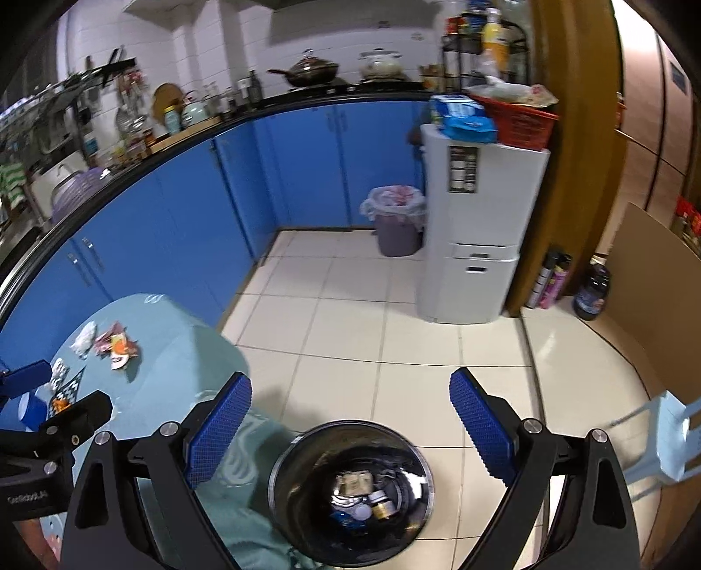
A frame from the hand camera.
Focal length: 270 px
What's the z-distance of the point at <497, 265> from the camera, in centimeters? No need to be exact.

About 80 cm from the camera.

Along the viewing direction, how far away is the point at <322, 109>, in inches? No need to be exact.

The point at <322, 109> sits about 41 in away.

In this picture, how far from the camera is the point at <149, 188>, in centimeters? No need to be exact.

Approximately 63 cm.

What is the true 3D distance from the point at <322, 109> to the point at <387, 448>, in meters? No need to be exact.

Somewhere around 1.33 m.

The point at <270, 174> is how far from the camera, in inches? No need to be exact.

That's 53 in.

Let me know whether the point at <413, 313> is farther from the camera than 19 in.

Yes.

